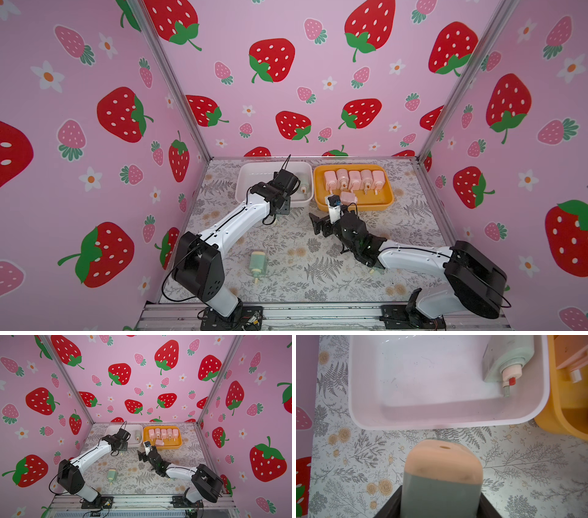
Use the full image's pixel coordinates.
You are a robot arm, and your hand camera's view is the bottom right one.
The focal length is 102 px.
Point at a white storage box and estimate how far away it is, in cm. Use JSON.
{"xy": [367, 414], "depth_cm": 23.6}
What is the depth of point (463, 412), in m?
0.24
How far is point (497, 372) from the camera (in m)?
0.19
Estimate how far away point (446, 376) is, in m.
0.25
